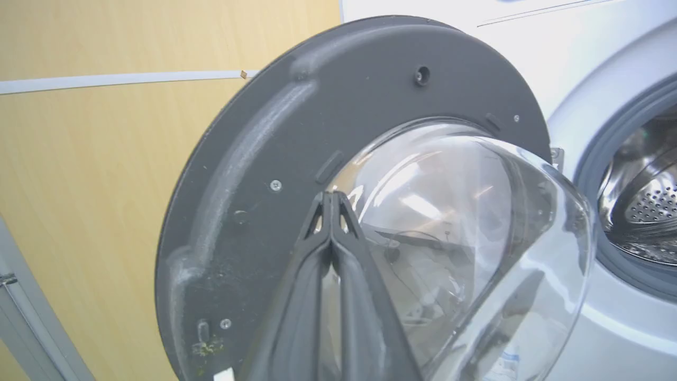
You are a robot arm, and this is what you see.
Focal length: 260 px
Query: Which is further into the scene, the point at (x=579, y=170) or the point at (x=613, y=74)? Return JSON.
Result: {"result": "point at (x=579, y=170)"}
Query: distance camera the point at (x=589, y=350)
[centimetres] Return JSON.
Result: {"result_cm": 40.7}
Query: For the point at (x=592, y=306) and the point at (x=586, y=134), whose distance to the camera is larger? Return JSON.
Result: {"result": "point at (x=592, y=306)"}
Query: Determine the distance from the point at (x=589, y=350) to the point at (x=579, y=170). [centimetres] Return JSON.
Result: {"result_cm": 31.9}
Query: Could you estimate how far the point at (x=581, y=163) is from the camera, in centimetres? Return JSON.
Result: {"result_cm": 35.5}
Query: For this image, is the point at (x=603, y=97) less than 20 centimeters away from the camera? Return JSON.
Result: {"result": false}
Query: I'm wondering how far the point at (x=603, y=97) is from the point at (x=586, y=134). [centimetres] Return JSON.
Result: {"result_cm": 5.0}
